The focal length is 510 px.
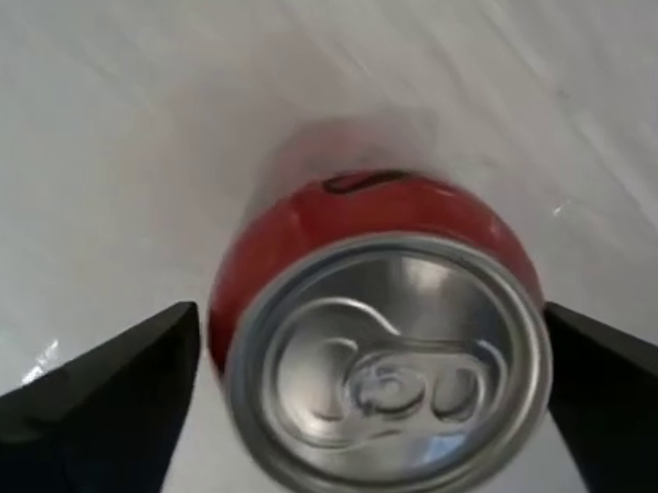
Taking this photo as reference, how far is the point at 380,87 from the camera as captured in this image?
0.629 feet

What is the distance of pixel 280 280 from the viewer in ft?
0.286

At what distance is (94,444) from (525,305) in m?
0.071

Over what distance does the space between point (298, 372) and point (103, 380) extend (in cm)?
3.5

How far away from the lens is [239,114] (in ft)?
0.635

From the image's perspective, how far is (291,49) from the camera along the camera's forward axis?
18.7cm

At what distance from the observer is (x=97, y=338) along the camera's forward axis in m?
0.222

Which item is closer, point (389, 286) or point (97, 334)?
point (389, 286)

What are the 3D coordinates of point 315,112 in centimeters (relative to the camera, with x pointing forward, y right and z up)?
(19.4, -0.5, 5.1)

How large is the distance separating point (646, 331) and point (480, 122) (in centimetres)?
12.3

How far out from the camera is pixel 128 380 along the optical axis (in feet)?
0.228

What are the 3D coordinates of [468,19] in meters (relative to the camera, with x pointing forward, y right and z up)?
(0.185, 0.051, 0.083)

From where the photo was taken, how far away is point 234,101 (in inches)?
7.55

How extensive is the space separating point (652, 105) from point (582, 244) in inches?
2.35

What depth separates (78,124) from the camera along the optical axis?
193mm

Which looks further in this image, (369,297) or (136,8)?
(136,8)

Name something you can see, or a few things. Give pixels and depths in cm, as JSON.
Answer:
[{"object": "red cola can", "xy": [381, 357], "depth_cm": 9.1}]

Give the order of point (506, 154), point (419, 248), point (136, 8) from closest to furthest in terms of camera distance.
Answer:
point (419, 248) < point (136, 8) < point (506, 154)
